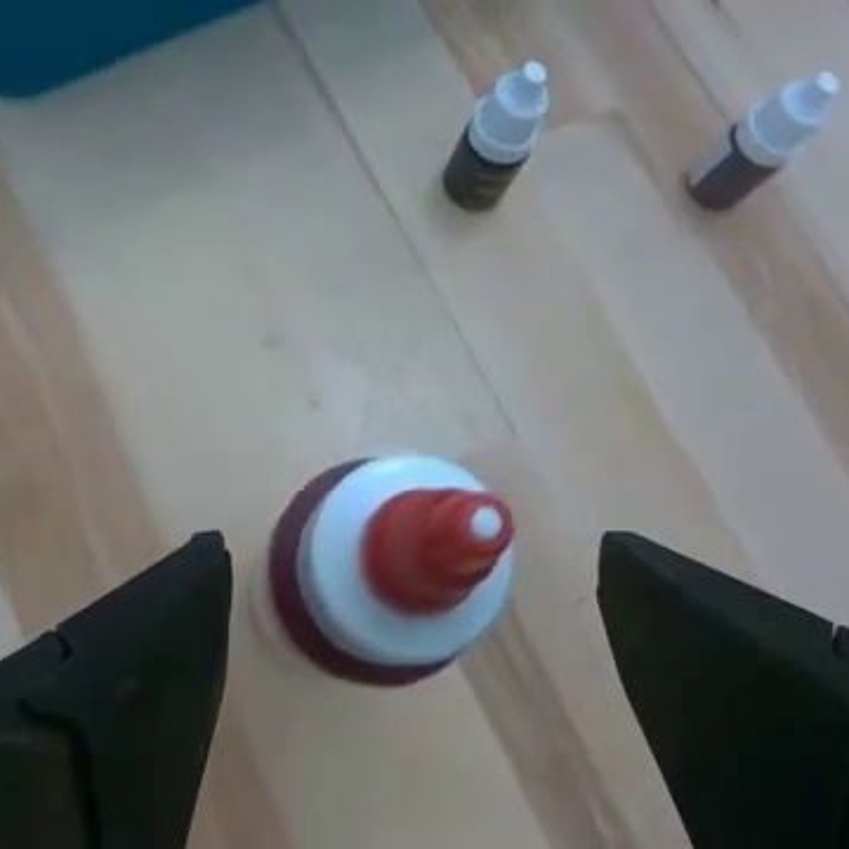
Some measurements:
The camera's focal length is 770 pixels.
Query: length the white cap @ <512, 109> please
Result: 2.6 centimetres
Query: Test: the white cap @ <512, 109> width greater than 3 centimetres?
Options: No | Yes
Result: No
